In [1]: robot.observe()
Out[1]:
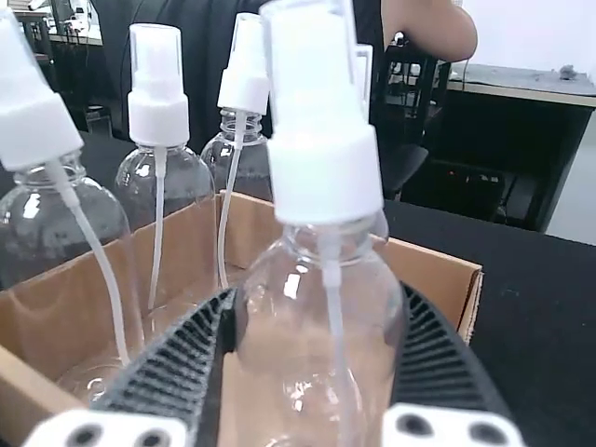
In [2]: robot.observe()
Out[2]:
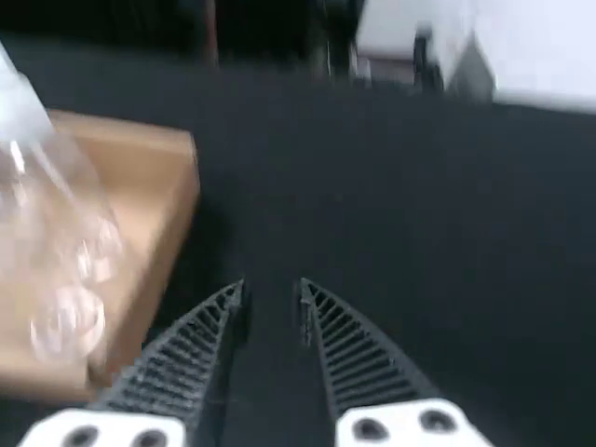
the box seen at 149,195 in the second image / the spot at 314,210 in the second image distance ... 11.2 centimeters
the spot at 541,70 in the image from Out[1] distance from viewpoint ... 150.9 centimeters
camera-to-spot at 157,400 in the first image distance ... 8.5 centimeters
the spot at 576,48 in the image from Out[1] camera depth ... 142.4 centimeters
